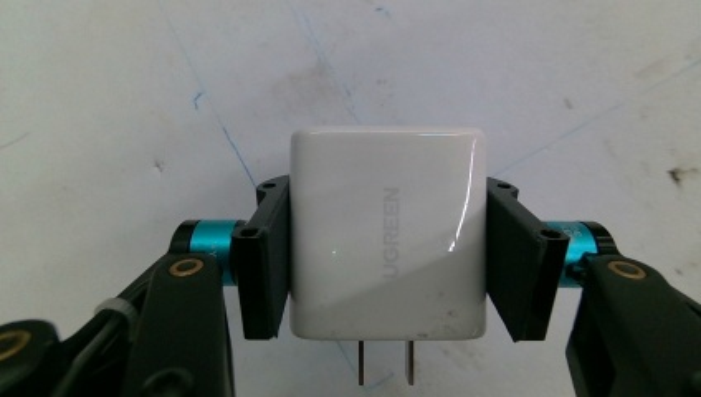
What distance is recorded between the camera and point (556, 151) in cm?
16.1

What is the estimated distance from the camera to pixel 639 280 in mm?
68

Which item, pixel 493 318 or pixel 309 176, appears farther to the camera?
pixel 493 318

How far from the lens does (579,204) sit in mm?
158

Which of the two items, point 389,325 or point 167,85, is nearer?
point 389,325

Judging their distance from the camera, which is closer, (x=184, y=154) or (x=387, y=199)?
(x=387, y=199)

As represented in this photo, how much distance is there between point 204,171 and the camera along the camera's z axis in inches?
6.10

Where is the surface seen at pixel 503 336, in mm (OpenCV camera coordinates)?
(64, 58, 148)

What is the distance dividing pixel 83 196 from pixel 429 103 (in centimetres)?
15.6

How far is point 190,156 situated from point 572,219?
170 millimetres

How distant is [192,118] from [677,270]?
22.3 cm

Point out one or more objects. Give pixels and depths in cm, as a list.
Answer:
- white UGREEN plug adapter [386,232]: 9.0 cm

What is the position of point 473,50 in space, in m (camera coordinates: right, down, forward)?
(0.059, -0.069, 0.167)

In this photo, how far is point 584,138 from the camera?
16.3 cm

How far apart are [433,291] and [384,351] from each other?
69 millimetres

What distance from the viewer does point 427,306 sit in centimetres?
9.0

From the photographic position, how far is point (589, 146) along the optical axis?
16.2cm

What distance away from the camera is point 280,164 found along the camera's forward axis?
156 mm
